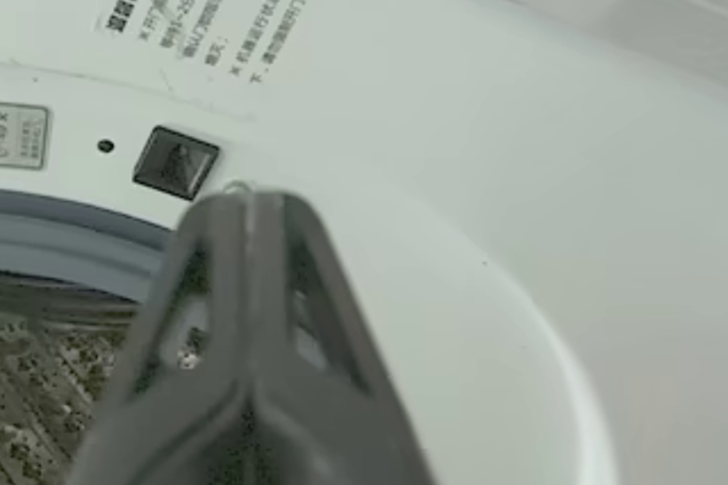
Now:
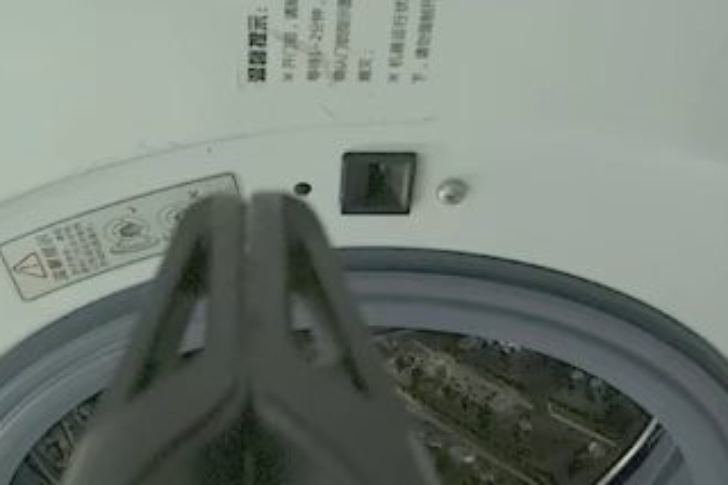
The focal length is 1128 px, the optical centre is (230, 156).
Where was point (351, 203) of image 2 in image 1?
[143, 174]
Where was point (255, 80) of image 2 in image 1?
[113, 29]
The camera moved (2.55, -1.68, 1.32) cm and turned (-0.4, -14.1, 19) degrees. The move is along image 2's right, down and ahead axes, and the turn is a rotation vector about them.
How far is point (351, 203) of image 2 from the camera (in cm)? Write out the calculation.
Match in image 1: (143, 174)
Lens distortion: small
Without the rotation = (143, 174) rotated by (0.4, 14.1, -19) degrees = (427, 148)
Parallax in x = 427 - 351 = 76 px
Pixels from centre = 427 - 230 = 197 px
Depth = (focal length · move right - pixels from centre · move ahead) / parallax = (1128 · 2.55 - 197 · 1.32) / 76 = (2876.4 - 260.04) / 76 = 2616.36 / 76 = 34.4 cm
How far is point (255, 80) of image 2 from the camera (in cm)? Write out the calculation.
Match in image 1: (113, 29)
Lens distortion: small
Without the rotation = (113, 29) rotated by (0.4, 14.1, -19) degrees = (350, 20)
Parallax in x = 350 - 255 = 95 px
Pixels from centre = 350 - 230 = 120 px
Depth = (focal length · move right - pixels from centre · move ahead) / parallax = (1128 · 2.55 - 120 · 1.32) / 95 = (2876.4 - 158.4) / 95 = 2718 / 95 = 28.6 cm
